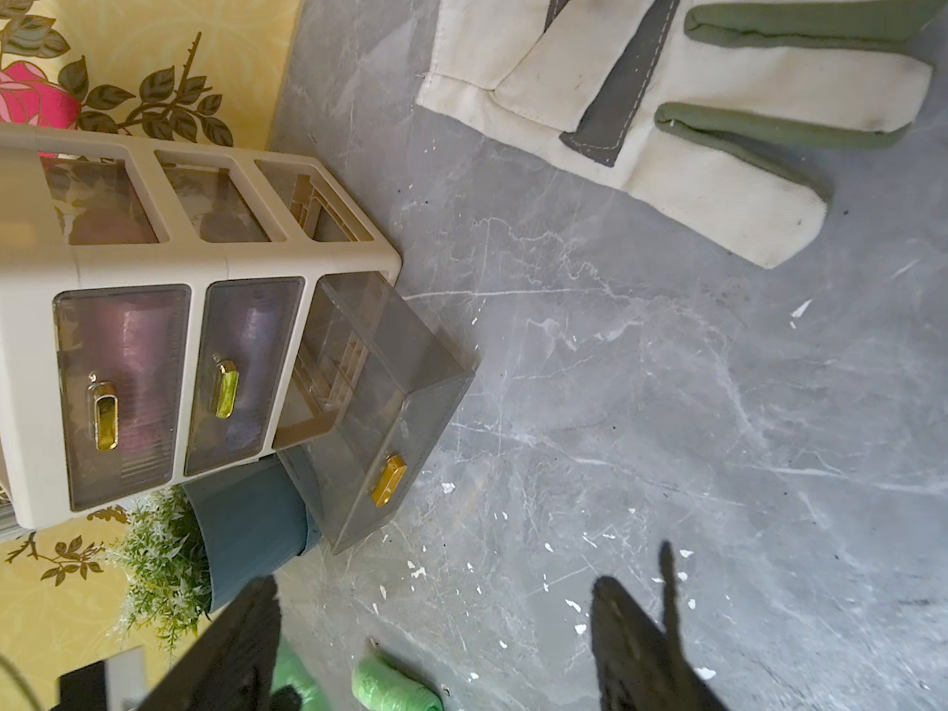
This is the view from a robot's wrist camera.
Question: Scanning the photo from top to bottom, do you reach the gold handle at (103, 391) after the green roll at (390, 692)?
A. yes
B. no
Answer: B

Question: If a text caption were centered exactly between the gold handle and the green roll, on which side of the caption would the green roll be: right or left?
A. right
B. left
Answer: A

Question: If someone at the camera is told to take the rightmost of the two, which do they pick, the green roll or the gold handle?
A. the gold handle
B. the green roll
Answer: B

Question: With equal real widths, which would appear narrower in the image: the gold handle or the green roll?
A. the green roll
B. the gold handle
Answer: A

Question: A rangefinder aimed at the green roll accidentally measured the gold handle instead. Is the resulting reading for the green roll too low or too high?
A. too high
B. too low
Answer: B

